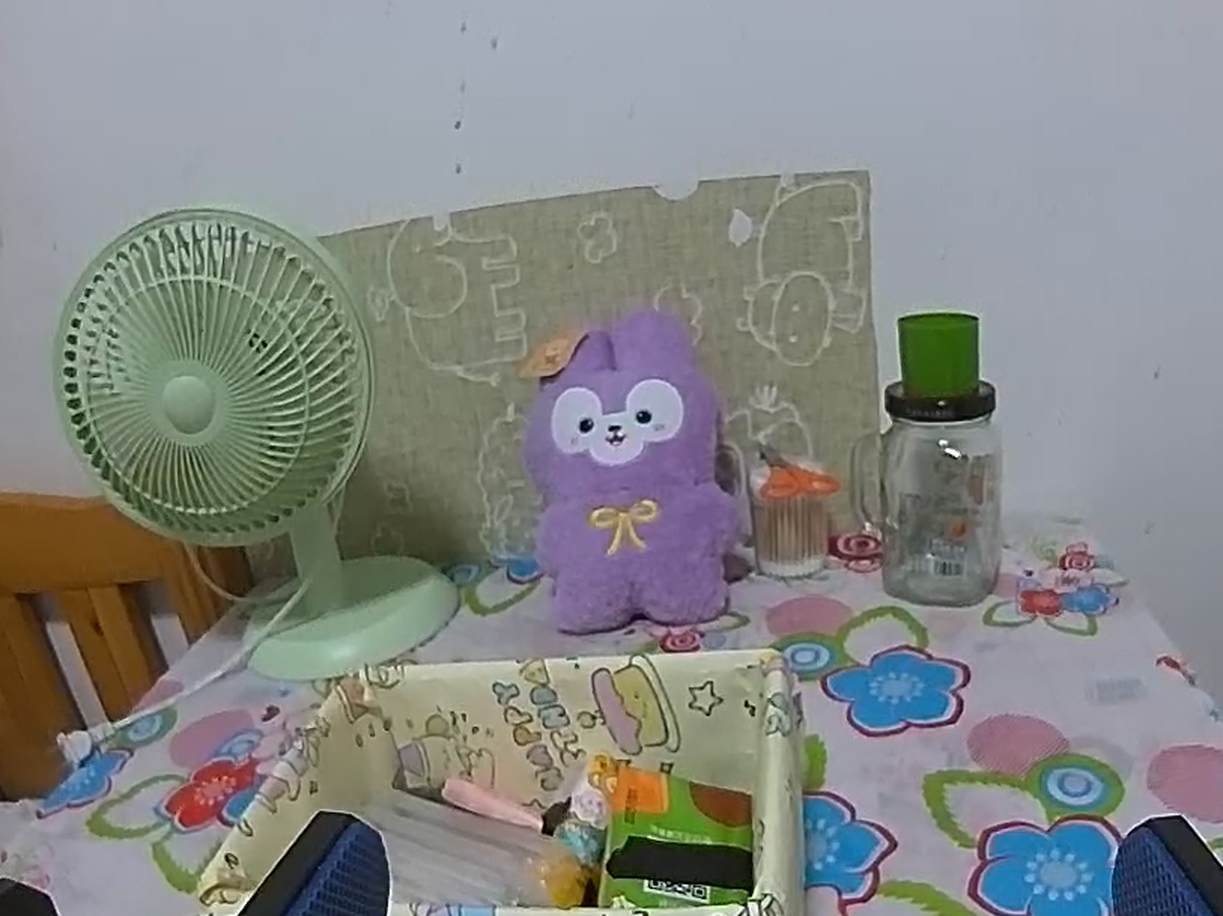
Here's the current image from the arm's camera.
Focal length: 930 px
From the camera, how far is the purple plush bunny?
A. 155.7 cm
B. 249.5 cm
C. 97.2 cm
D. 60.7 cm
D.
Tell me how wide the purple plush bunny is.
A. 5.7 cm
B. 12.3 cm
B.
